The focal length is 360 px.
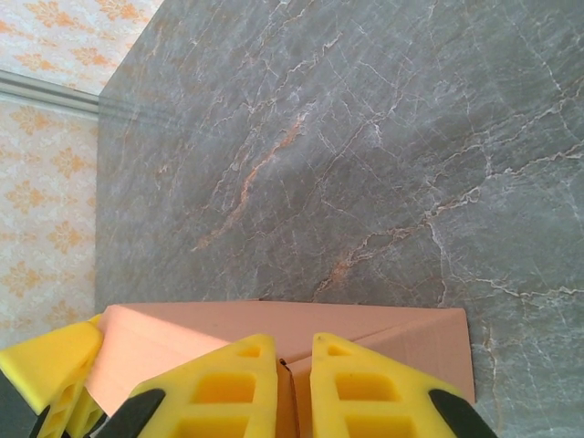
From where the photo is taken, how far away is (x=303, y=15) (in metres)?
0.245

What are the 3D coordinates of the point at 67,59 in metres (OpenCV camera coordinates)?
(-0.367, -0.251, 0.567)

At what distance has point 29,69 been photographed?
1.942 ft

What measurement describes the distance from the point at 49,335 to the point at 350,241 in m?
0.159

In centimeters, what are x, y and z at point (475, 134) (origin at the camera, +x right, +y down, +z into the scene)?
(7.9, -3.6, 15.6)

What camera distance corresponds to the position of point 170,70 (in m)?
0.411

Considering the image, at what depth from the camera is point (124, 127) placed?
525mm

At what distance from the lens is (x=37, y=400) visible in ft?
0.500

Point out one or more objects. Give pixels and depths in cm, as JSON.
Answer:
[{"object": "box", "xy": [182, 324], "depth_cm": 13.8}]

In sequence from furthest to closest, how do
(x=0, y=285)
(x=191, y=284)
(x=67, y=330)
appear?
(x=0, y=285) > (x=191, y=284) > (x=67, y=330)

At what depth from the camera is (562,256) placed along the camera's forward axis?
13.1 centimetres

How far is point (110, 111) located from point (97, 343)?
0.515 metres

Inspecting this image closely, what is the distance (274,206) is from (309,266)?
0.055 metres

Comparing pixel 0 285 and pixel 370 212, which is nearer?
pixel 370 212

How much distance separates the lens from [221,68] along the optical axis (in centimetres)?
32.4

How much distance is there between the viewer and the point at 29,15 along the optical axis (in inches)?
18.52

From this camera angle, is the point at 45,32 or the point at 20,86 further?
the point at 20,86

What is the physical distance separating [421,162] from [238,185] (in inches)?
6.29
